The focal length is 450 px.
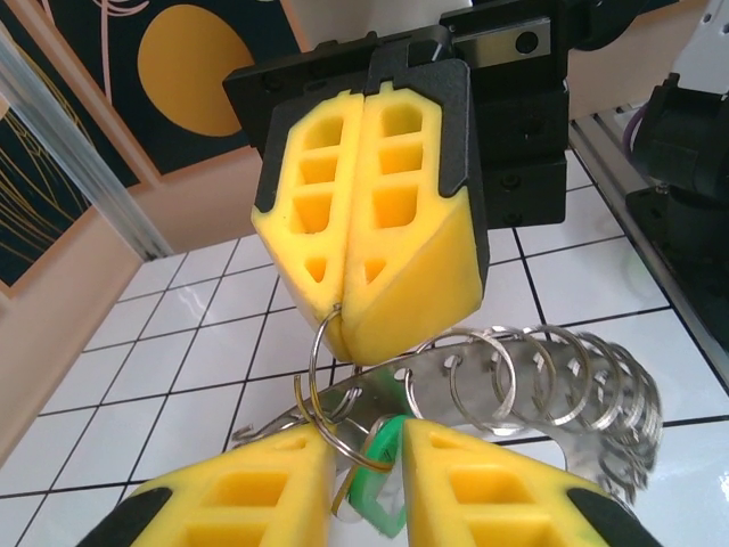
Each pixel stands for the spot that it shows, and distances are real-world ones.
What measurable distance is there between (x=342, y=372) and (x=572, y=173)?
0.366 meters

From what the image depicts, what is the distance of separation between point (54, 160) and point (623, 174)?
2.655 feet

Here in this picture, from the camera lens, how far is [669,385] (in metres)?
0.318

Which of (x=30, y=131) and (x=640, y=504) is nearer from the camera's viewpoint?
(x=640, y=504)

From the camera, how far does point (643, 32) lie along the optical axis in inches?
22.07

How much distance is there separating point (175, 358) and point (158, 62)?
0.420 meters

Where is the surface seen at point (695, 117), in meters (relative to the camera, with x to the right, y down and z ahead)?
(0.225, -0.106, 0.300)

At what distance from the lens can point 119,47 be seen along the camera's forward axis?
2.055 feet

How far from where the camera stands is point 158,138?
0.711 meters

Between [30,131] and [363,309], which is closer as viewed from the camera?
[363,309]

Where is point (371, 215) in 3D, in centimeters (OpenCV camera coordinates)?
(0.2, -1.3, 9.8)

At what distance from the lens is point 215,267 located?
0.674 metres

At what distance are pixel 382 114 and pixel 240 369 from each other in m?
0.425

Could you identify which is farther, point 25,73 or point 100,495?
point 25,73

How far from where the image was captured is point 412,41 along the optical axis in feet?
0.390

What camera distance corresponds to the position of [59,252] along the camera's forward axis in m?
0.677

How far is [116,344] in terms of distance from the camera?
61.0 centimetres

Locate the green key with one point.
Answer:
[370,488]
